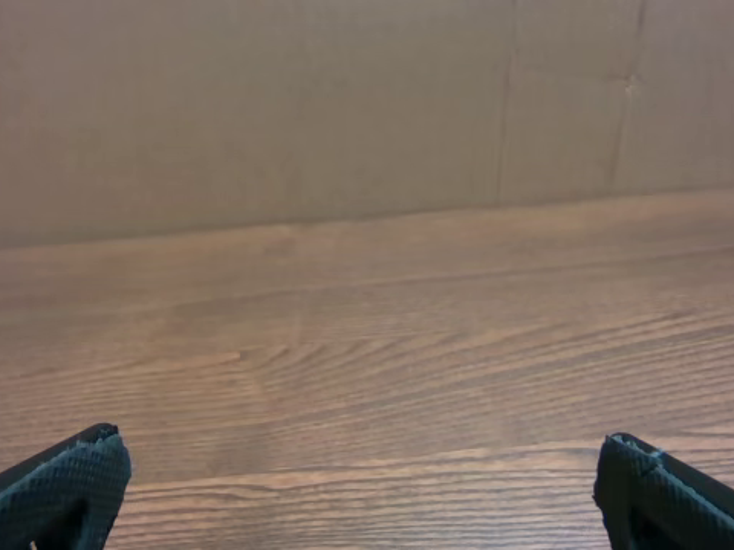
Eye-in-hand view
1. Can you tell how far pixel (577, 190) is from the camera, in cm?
62.5 cm
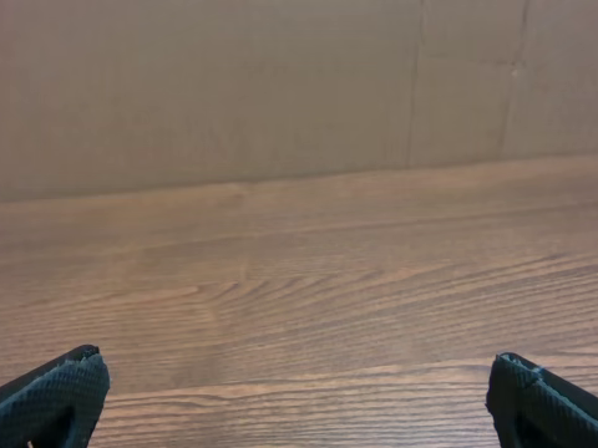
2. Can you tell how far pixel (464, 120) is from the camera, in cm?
59.5 cm
